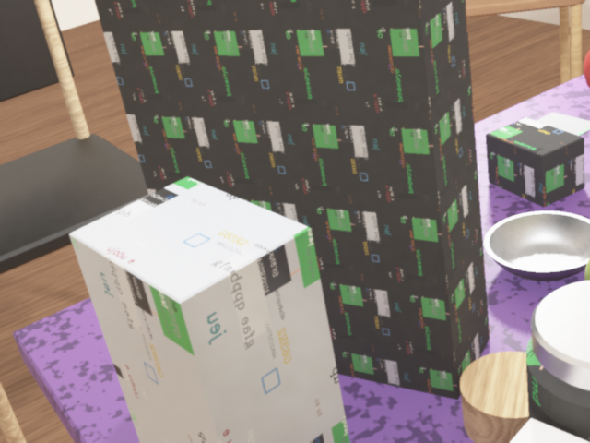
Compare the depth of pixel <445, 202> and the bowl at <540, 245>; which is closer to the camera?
Pixel <445, 202>, I think.

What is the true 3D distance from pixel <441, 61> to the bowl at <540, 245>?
approx 24.5cm

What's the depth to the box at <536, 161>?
Around 64.4cm.

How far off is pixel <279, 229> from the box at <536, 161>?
approx 36.6cm

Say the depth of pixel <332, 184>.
44.8cm, roughly.

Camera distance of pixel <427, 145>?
It's 40.7cm away.

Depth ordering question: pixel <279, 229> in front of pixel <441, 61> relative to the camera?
yes

